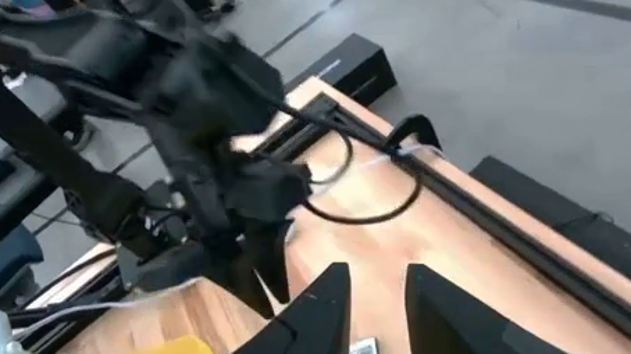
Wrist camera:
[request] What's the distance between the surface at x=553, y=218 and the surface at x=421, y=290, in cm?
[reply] 90.3 cm
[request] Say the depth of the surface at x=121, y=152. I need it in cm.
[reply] 304.6 cm
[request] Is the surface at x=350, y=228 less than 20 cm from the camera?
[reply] No
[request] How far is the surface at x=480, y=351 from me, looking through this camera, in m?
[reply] 0.062 m
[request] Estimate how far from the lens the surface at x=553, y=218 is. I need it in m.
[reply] 0.866 m
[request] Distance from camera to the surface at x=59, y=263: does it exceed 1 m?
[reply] Yes
